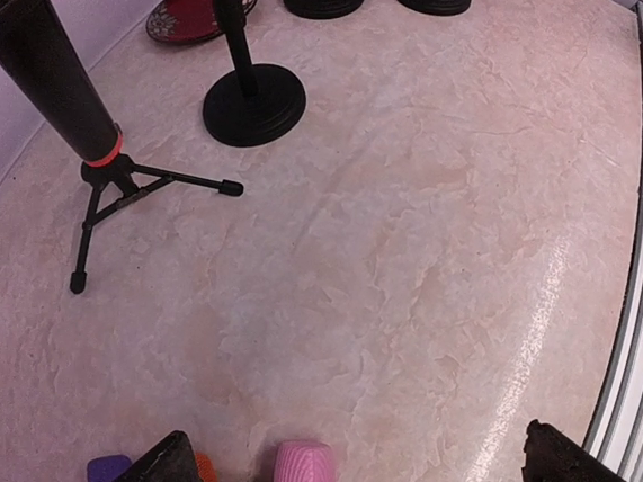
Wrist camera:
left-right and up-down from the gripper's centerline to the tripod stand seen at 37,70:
15.2 cm to the left / 10.9 cm up
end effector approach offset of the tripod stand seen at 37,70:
9.5 cm
